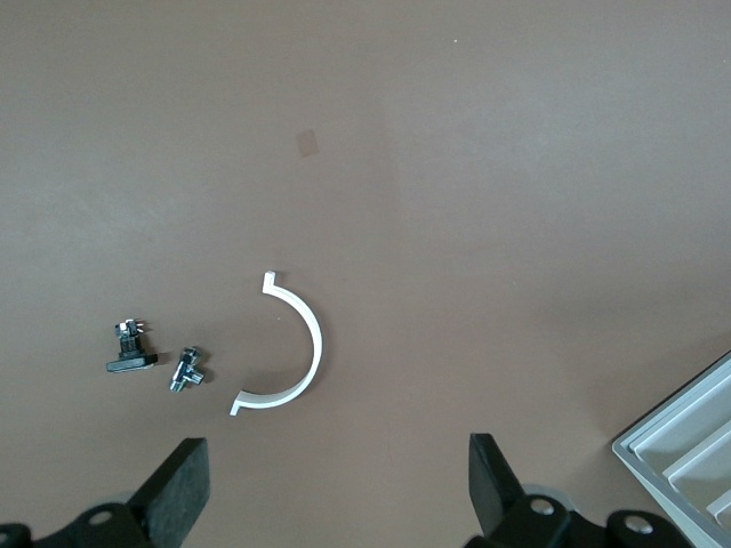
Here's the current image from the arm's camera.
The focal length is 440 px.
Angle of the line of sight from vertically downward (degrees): 8
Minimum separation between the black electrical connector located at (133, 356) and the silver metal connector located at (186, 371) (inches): 1.2
